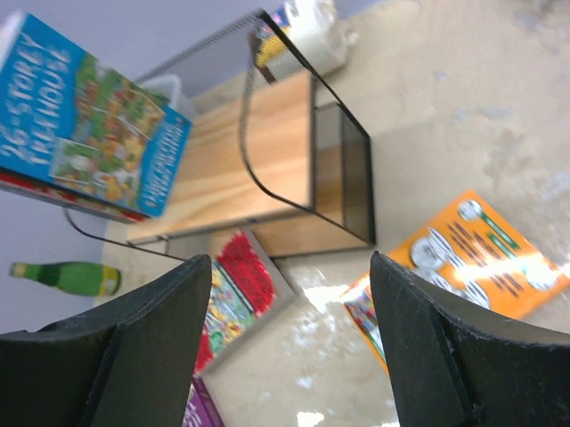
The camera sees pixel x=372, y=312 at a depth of forty centimetres.
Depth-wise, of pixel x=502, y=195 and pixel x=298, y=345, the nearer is pixel x=502, y=195.
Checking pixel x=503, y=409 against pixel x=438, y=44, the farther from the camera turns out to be pixel x=438, y=44.
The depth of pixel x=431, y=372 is eight centimetres.
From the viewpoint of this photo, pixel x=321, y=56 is fifty-one centimetres away.
